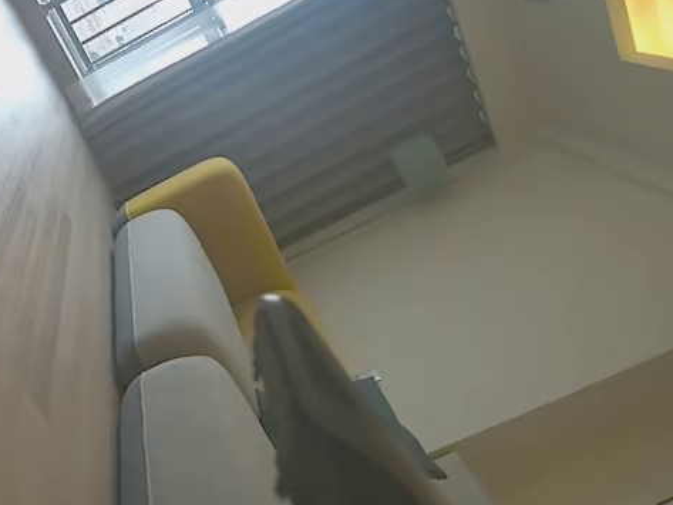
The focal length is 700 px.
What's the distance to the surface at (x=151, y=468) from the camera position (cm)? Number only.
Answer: 155
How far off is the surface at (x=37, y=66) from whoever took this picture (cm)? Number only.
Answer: 311
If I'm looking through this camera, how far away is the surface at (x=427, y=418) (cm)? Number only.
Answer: 272
